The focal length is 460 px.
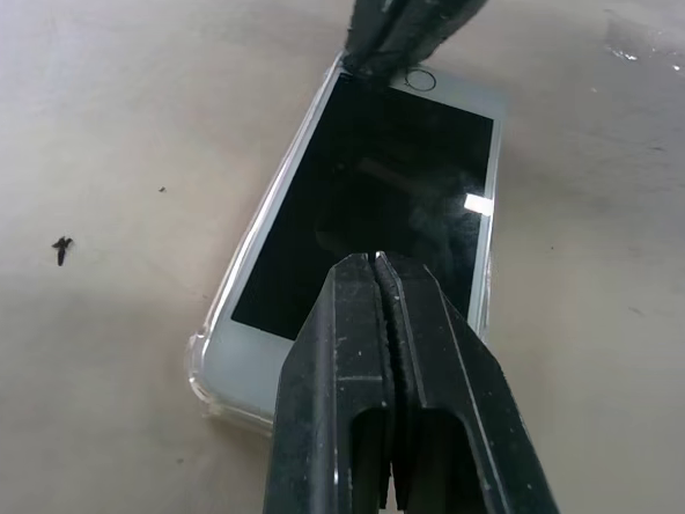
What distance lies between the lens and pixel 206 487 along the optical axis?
85mm

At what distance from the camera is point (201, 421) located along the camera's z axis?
91mm

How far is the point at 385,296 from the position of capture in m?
0.08

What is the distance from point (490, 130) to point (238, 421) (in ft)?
0.36

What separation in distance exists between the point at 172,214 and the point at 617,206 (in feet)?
0.44

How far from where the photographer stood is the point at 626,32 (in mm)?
215

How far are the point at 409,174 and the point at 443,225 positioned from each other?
0.060 ft

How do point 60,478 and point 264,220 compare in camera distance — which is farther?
point 264,220

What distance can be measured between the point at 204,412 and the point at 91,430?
21 mm

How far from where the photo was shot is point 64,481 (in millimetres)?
82

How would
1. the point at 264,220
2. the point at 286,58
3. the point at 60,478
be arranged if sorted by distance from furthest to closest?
1. the point at 286,58
2. the point at 264,220
3. the point at 60,478

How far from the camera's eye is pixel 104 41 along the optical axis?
0.494 feet

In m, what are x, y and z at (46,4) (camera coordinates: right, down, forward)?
(-0.105, -0.090, 0.157)

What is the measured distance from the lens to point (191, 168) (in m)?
0.12

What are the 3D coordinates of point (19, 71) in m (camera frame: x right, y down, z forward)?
(-0.099, -0.057, 0.136)

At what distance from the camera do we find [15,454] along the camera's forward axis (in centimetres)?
8.2

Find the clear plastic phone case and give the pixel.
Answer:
(205, 360)

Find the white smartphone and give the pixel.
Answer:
(369,204)

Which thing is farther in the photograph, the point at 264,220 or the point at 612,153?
the point at 612,153
